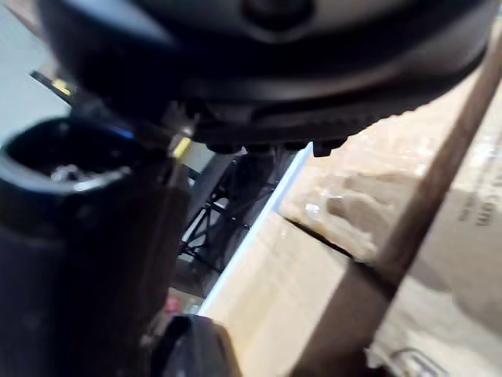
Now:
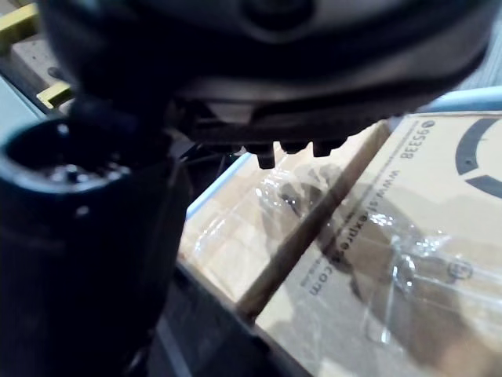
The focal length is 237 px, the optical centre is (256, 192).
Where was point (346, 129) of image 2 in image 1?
on the gripper
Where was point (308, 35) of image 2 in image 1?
on the gripper
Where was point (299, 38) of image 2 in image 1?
on the gripper
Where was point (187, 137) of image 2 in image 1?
on the gripper
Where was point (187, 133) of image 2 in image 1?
on the gripper
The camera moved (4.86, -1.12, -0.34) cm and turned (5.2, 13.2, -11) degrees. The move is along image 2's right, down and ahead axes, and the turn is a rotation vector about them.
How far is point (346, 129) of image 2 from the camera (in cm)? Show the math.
Same point in image 1: it moves with the camera, so can't triangulate
Estimated depth ≈ 6.7 cm
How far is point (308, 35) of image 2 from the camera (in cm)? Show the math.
Same point in image 1: it moves with the camera, so can't triangulate
Estimated depth ≈ 4.5 cm
